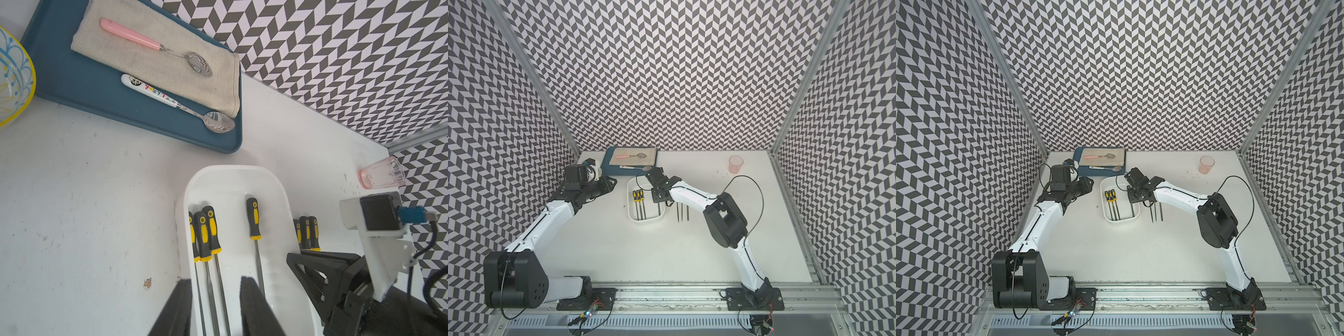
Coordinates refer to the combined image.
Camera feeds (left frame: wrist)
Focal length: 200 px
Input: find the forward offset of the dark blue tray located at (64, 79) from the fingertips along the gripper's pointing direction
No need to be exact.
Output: 0.23 metres
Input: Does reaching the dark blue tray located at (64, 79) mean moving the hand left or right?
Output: left
